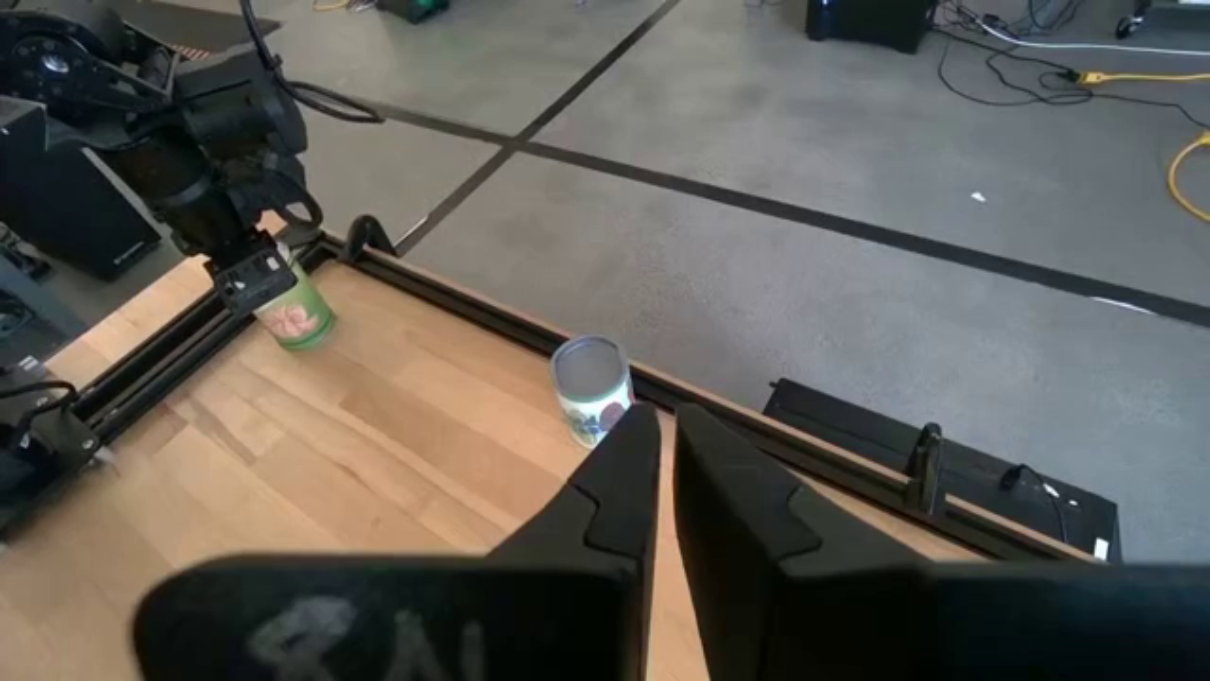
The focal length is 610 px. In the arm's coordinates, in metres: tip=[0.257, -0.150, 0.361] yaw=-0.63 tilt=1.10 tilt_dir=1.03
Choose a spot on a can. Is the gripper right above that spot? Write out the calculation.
Can: at (590, 367)
Spot straight below the gripper: below the image
Error right in the image ≈ -0.072 m
Error up in the image ≈ 0.253 m
Image right, in the arm's axes = (cos(yaw), sin(yaw)) = (cos(-0.63), sin(-0.63)) = (0.808, -0.589)
Image up, in the arm's axes = (-sin(yaw), cos(yaw)) = (0.589, 0.808)
Move = error right × image right + error up × image up = -0.072 × (0.808, -0.589) + 0.253 × (0.589, 0.808) = (0.091, 0.247) m
Goal = tip + move = (0.257, -0.150) + (0.091, 0.247) = (0.348, 0.097) m
Distance to move = √(0.091² + 0.247²) = 0.263 m
Lined up (within 0.02 m)? 0.263 ≥ 0.02, so no
